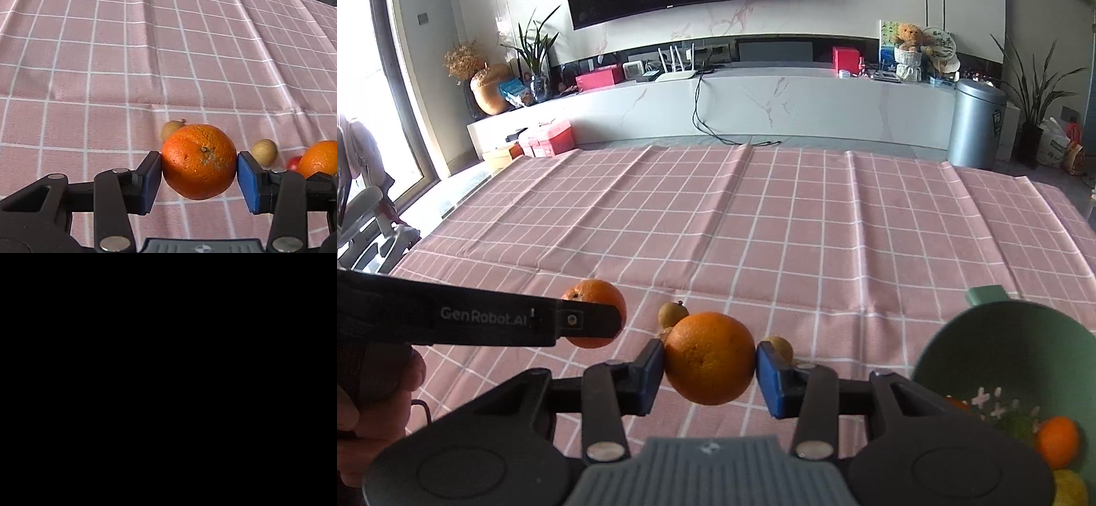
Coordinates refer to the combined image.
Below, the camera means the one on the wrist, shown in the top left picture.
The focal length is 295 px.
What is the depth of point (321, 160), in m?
0.16
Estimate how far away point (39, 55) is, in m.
0.28
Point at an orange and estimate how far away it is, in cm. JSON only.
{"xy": [198, 160], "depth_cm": 13.7}
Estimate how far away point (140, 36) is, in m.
0.35
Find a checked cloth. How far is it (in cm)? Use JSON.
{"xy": [83, 46], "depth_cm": 30.6}
